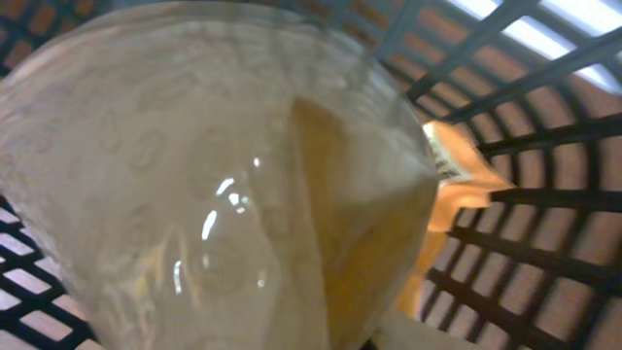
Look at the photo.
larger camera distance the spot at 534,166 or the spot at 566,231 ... The spot at 534,166
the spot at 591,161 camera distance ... 6 in
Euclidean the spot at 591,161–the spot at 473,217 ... 3 in
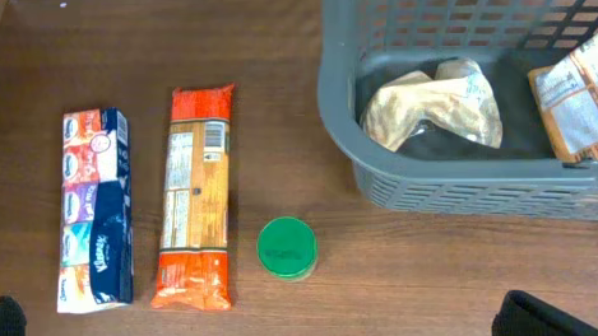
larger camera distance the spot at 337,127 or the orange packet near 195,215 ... The orange packet near 195,215
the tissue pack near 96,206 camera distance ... 20 in
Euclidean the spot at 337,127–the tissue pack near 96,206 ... 15 in
